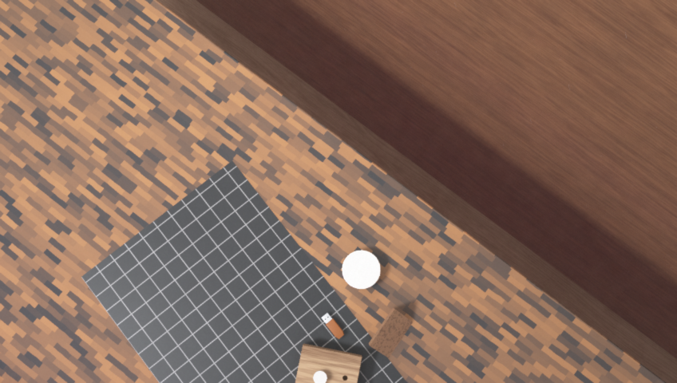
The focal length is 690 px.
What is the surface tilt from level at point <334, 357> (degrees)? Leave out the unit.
0

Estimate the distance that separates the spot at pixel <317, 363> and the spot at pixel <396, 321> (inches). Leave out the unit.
5.2

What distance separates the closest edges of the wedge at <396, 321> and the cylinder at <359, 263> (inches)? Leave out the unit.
1.8

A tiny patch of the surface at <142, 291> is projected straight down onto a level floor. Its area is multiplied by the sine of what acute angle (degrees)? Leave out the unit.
90

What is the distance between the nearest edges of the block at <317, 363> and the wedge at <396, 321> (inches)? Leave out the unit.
0.8

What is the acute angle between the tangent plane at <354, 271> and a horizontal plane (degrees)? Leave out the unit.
0

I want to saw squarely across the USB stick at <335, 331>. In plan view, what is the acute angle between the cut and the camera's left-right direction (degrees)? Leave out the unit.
38

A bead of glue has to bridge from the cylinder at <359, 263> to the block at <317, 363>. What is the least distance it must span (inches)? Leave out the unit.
3.8

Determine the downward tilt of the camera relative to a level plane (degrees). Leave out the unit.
82

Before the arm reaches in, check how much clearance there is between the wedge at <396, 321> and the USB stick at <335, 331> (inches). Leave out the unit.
1.6

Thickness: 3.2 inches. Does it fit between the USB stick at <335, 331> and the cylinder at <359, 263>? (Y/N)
N

